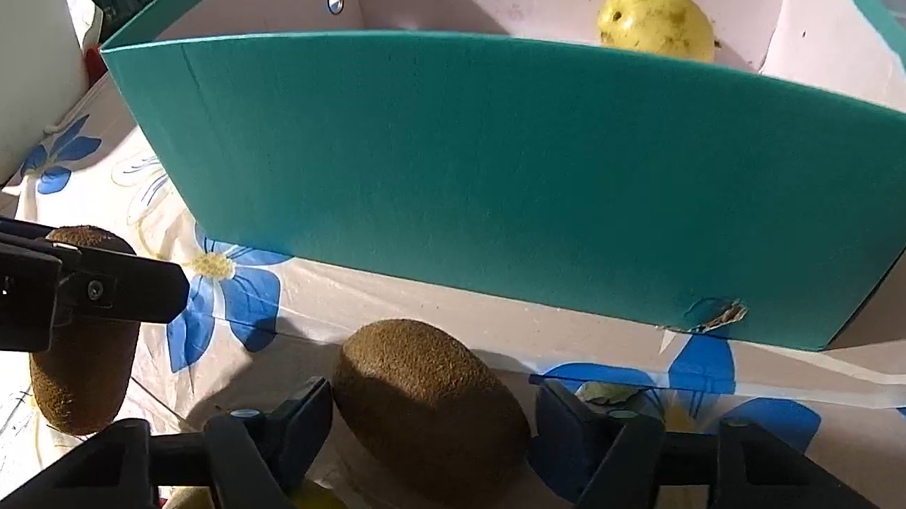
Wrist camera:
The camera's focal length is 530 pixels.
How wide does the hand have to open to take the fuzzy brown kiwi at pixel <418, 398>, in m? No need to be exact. 0.04 meters
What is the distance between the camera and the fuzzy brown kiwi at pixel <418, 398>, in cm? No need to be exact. 12 centimeters
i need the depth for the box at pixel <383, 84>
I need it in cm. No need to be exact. 13 centimeters
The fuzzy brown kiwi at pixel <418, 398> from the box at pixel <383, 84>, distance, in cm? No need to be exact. 8 centimeters
